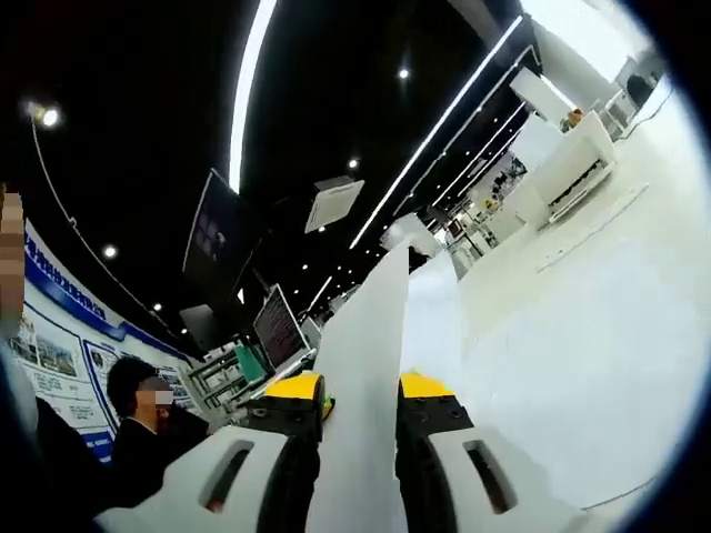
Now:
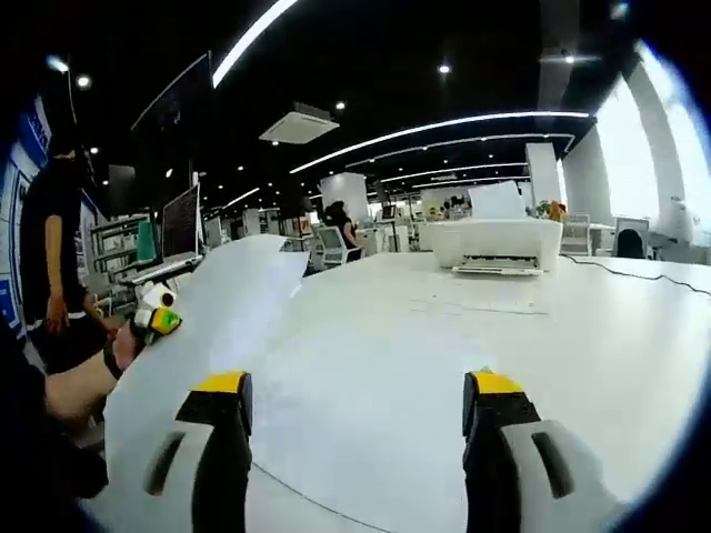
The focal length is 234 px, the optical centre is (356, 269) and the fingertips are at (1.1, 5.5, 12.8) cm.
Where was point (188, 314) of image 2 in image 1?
[339, 395]
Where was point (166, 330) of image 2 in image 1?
[325, 413]
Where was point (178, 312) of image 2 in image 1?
[328, 393]
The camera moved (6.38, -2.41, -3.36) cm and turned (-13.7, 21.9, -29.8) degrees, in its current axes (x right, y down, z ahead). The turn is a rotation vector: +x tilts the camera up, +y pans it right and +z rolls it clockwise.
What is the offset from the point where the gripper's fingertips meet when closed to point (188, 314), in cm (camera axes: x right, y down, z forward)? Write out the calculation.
Same point in image 1: (339, 395)
Lens distortion: too large to triangulate
Estimated depth ≈ 20.1 cm
Right of the camera ≈ -18.1 cm
Down from the camera ≈ 4.9 cm
Offset = (right, down, depth) - fingertips = (-18.1, 4.9, 20.1) - (1.1, 5.5, 12.8) = (-19.2, -0.6, 7.3) cm
Between the fingers? no
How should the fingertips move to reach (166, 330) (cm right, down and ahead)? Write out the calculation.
Same point in image 1: (325, 413)
Lens distortion: too large to triangulate
Estimated depth ≈ 18.6 cm
Right of the camera ≈ -20.8 cm
Down from the camera ≈ 6.7 cm
Offset = (right, down, depth) - fingertips = (-20.8, 6.7, 18.6) - (1.1, 5.5, 12.8) = (-21.9, 1.2, 5.8) cm
Between the fingers? no
